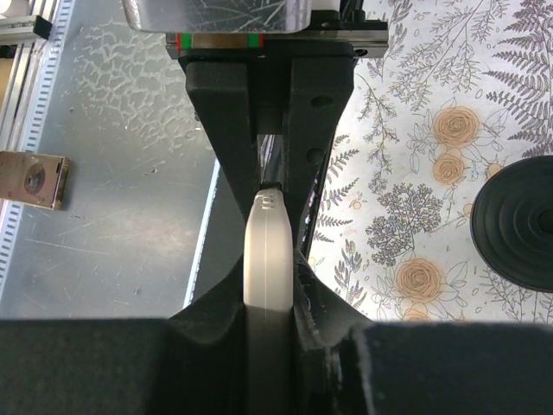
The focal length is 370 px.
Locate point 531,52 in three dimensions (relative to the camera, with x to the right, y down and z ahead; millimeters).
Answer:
(228, -139, 333)

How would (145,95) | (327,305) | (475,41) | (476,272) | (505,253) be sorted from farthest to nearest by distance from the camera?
(145,95)
(475,41)
(476,272)
(505,253)
(327,305)

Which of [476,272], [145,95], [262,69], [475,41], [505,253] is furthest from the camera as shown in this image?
[145,95]

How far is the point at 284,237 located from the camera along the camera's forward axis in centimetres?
10.1

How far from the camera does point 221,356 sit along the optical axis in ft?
0.20

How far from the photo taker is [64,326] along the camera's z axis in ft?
0.11

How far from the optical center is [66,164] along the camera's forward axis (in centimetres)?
53.9

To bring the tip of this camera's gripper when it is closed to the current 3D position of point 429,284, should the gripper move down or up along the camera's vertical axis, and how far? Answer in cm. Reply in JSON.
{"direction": "down", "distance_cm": 5.0}

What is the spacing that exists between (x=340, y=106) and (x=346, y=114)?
0.27m

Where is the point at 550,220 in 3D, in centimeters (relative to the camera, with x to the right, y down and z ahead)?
(20.6, 0.9, 27.9)

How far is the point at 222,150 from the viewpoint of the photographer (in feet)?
0.52

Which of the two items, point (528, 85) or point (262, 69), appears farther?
point (528, 85)

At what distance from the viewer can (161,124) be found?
0.49 m

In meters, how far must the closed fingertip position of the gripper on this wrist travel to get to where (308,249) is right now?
0.24

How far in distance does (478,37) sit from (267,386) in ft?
1.26

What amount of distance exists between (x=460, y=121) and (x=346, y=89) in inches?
10.50

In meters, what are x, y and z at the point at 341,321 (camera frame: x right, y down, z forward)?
(0.013, 0.024, 0.077)

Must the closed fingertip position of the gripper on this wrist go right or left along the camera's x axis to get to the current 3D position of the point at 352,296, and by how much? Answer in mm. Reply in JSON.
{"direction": "right", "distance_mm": 76}

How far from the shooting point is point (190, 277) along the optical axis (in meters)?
0.44

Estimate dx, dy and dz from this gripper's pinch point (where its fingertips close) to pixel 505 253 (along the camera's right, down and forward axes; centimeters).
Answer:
(19.0, 1.8, 15.6)

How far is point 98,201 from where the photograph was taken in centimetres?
51.4

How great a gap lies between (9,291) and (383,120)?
58.8cm

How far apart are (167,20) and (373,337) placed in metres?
0.08

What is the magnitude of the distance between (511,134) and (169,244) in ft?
1.24

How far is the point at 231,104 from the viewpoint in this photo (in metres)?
0.14

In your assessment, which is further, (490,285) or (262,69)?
(490,285)

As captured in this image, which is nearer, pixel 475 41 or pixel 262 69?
pixel 262 69
